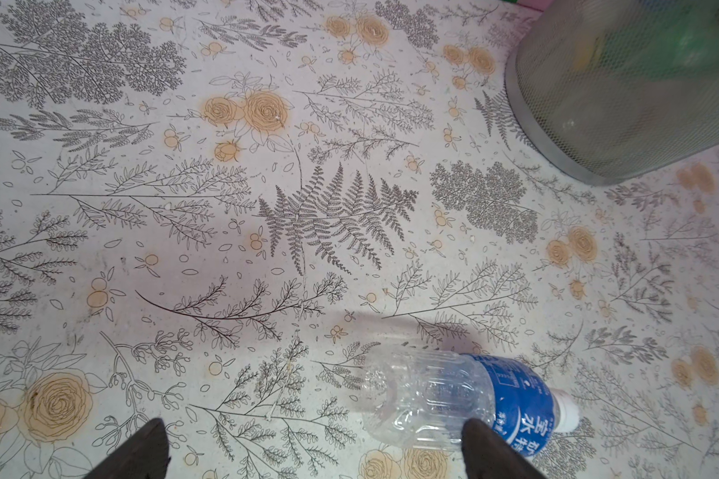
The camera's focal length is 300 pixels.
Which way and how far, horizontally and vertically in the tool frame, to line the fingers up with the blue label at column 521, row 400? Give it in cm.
Shift 13.0cm to the right and 7.6cm down.
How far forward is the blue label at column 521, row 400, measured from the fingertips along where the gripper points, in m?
0.073m.
